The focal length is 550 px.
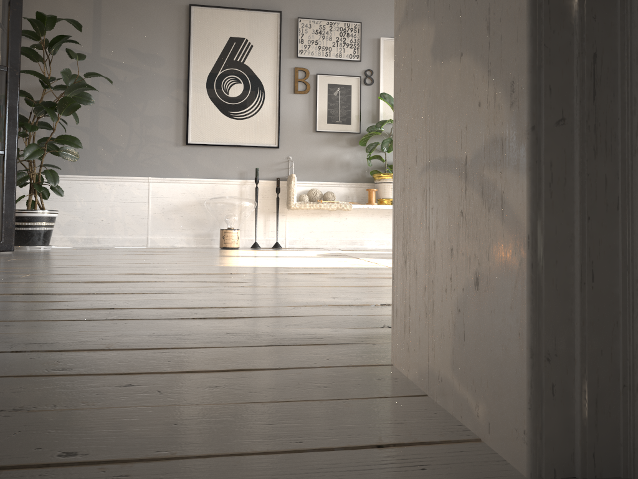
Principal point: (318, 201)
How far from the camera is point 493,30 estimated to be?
1.92 feet

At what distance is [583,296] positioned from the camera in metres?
0.51

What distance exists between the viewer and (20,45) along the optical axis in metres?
3.70

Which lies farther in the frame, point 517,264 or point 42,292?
point 42,292

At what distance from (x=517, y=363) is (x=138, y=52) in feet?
15.8

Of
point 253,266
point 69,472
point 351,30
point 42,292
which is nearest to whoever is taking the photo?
point 69,472

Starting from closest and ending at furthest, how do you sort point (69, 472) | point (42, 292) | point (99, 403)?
point (69, 472) → point (99, 403) → point (42, 292)

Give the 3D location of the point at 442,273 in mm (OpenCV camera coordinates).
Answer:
(158, 92, 708)

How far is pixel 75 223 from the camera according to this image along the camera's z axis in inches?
182

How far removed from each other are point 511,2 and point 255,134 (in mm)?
4415

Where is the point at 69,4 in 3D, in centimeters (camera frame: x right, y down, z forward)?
(-212, -167, 468)

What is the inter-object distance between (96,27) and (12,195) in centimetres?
180

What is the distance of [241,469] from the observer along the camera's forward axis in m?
0.52

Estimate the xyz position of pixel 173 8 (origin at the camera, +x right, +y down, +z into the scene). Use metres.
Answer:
(-1.27, -1.69, 4.82)

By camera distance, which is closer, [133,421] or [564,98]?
[564,98]

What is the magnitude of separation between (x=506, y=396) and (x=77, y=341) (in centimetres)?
80

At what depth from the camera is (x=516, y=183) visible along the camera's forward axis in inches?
20.9

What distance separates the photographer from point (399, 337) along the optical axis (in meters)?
0.87

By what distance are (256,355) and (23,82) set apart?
452cm

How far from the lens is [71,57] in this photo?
4.31m

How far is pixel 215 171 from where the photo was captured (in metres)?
4.84

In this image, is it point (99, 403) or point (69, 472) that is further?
point (99, 403)

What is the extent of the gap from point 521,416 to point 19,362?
765mm
